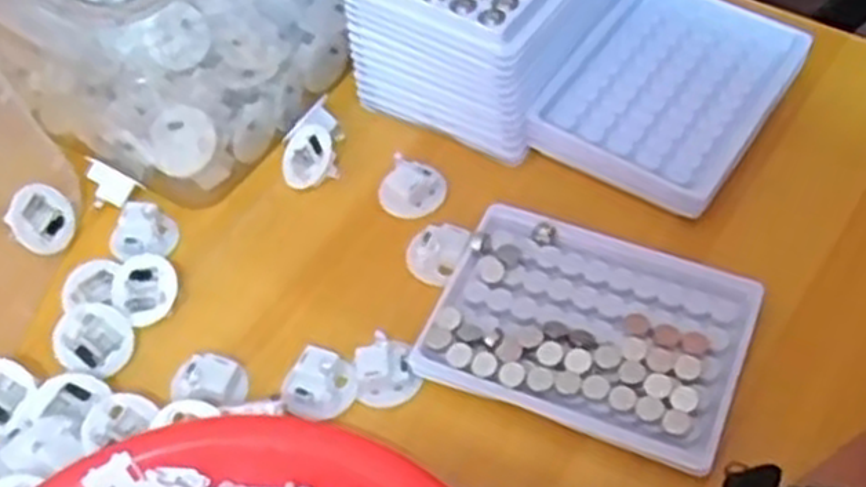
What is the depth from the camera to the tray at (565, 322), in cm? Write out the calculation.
Edges: (444, 285), (738, 384)
Actual span across the view ≈ 13.3 cm
Apparent span = √((738 - 444)² + (384 - 285)²) = 310 px
Focal length ≈ 1010 px
Depth = focal length · actual span / apparent span = 1010 · 13.3 / 310 = 43.3 cm
